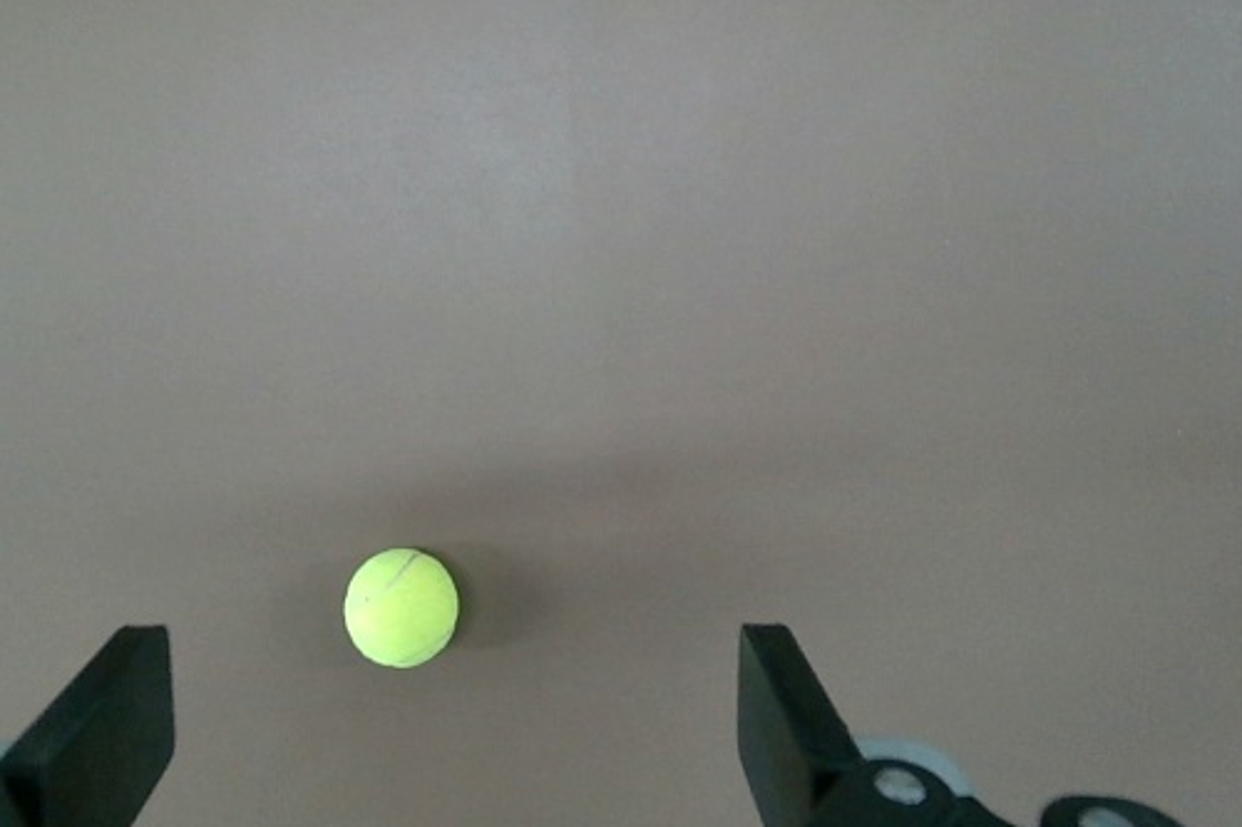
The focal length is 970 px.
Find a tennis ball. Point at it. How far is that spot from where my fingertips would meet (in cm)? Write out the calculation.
Where the fingertips would meet: at (459, 645), depth ≈ 16.4 cm
Tennis ball: at (403, 592), depth ≈ 55.2 cm
Ahead = object depth - fingertip depth = 55.2 - 16.4 = 38.8 cm
Right of the fingertips ≈ -5.6 cm
Down from the fingertips ≈ 11.6 cm
Straight-line distance = √(ahead² + right² + down²) = √(38.8² + (-5.6)² + 11.6²) = 40.9 cm
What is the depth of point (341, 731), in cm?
58.8
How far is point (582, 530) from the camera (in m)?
0.584
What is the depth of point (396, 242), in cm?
58.2
